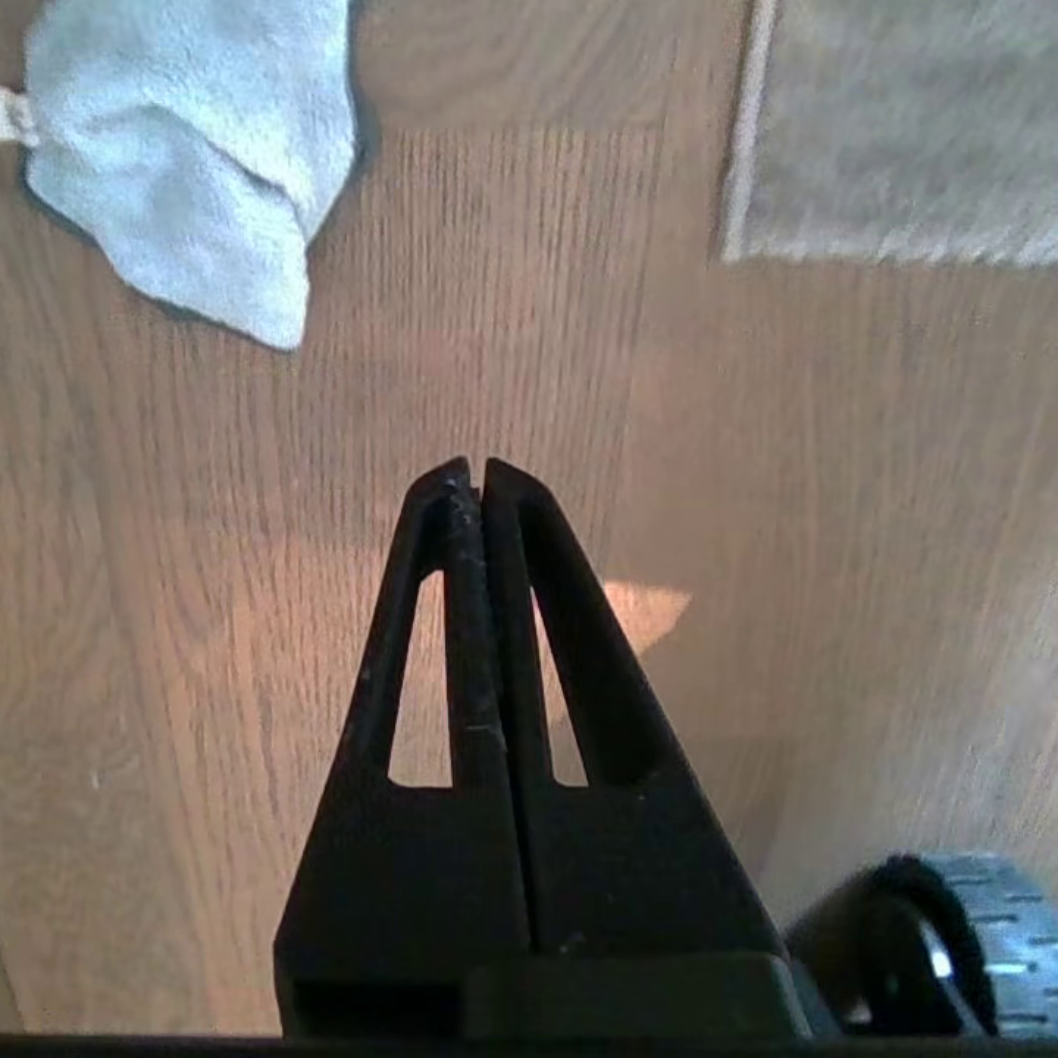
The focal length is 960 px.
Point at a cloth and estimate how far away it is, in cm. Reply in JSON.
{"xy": [196, 156], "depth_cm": 32.8}
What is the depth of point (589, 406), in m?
0.446
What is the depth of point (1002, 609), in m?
0.508
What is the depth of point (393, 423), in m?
0.449
